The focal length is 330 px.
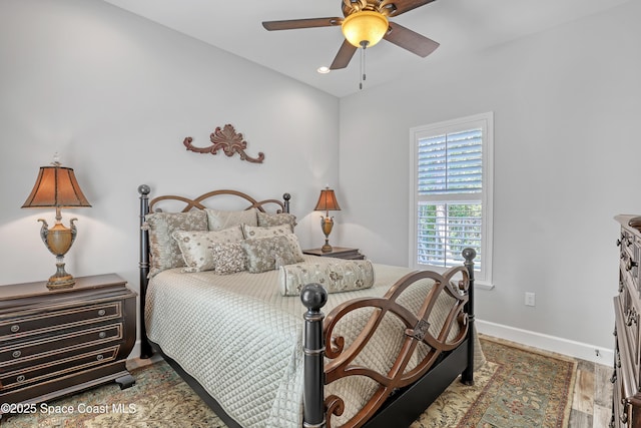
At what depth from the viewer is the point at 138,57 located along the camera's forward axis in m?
2.84

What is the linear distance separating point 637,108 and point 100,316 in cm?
425

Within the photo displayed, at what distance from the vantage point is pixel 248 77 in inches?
143

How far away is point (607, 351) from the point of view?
267 cm

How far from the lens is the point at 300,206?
4227 mm

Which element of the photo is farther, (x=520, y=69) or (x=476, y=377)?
(x=520, y=69)

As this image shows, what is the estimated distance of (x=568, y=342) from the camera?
285cm

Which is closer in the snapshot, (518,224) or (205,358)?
(205,358)

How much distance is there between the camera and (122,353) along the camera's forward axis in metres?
2.34

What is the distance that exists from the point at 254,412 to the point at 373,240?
310 centimetres

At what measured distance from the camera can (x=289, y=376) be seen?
128cm

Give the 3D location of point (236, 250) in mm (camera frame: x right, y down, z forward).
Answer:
(-684, 295, 2664)

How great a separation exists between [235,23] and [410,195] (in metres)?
2.55

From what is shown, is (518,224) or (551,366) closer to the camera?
(551,366)

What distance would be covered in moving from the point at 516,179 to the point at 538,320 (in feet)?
4.35

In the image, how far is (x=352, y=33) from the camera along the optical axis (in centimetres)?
196

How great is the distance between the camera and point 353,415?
4.47 ft

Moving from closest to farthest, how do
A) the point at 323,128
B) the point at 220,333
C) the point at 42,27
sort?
the point at 220,333 → the point at 42,27 → the point at 323,128

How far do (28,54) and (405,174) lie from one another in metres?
3.59

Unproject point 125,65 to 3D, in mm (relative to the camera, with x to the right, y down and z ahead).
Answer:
(-1657, -1261, 2771)

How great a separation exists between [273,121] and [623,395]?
144 inches

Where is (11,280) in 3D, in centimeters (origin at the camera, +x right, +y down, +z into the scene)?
(-218, 47, 230)

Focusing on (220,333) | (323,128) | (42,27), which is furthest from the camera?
(323,128)
